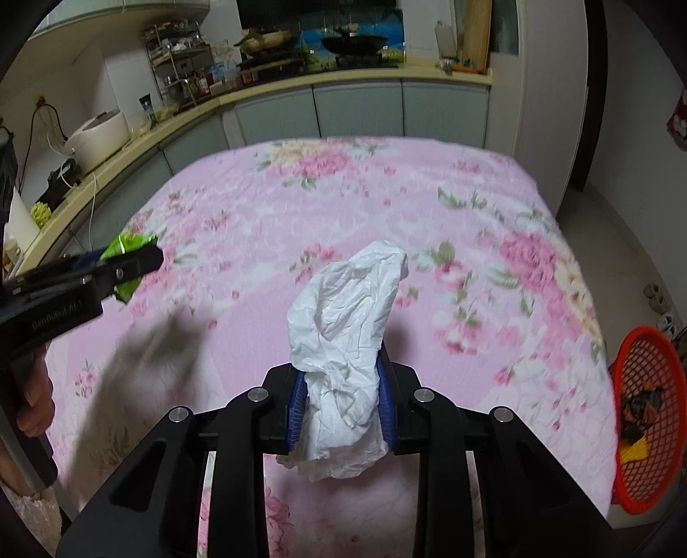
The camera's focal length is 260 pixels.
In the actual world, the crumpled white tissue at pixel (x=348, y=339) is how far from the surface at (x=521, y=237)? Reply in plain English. The real-world distance between the crumpled white tissue at pixel (x=348, y=339) and the surface at (x=521, y=237) is approximately 220 mm.
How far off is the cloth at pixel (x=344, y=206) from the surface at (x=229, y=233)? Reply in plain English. The Euclidean distance from the surface at (x=229, y=233) to the cloth at pixel (x=344, y=206) measures 134 mm.
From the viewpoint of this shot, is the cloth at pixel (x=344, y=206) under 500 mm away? Yes.
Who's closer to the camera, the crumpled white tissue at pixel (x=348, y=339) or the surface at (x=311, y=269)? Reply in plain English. The crumpled white tissue at pixel (x=348, y=339) and the surface at (x=311, y=269) differ in depth, and the closer of them is the crumpled white tissue at pixel (x=348, y=339).
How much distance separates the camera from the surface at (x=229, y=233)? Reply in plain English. The estimated depth of the surface at (x=229, y=233) from the camera is 282 mm.
